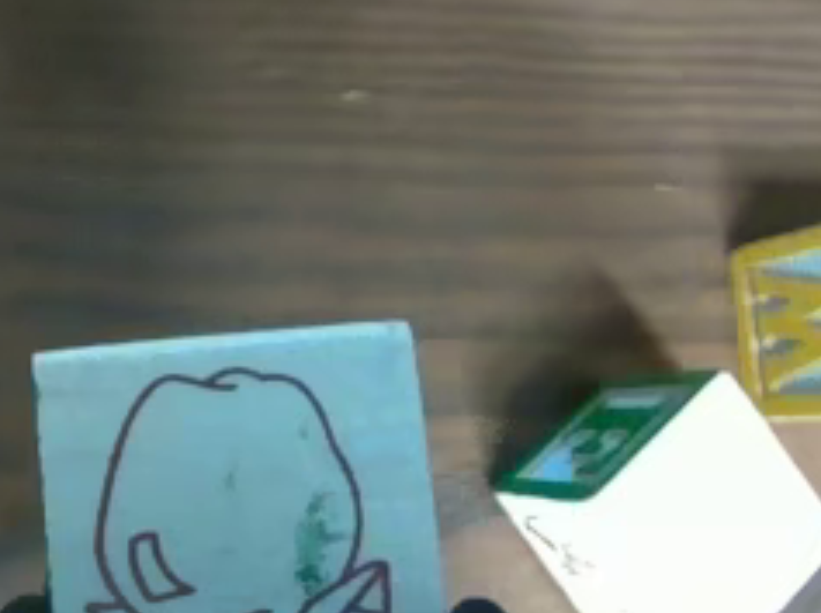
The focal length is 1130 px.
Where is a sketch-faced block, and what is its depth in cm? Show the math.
Position in the image: (233, 469)
Endpoints: (48, 551), (430, 509)
Size in the image = sqrt((430 - 48)^2 + (551 - 509)^2) = 384 px
Physical size ≈ 2.9 cm
Depth = focal length * physical size / size in the image = 1130 * 2.9 / 384 = 8.5 cm
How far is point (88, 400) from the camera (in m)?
0.084
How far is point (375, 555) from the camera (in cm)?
8.5
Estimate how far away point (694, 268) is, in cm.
19.7
